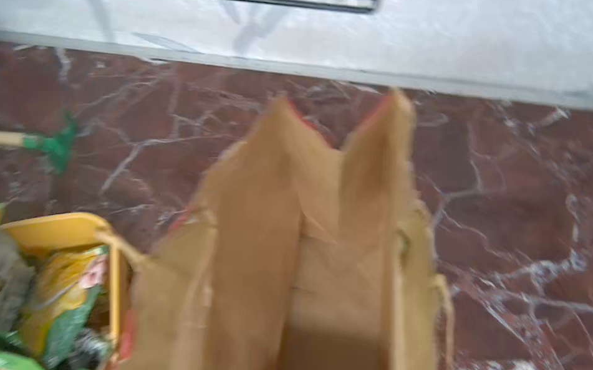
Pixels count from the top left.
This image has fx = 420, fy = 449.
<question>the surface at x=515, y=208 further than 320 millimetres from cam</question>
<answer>yes</answer>
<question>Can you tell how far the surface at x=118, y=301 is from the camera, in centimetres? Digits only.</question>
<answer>41.0</answer>
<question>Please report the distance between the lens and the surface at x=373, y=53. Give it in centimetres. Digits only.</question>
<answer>60.4</answer>
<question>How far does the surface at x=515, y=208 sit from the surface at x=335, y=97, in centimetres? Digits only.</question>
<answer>26.5</answer>
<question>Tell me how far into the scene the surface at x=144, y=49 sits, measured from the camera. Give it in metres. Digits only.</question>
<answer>0.634</answer>
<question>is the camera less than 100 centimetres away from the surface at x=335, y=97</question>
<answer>yes</answer>
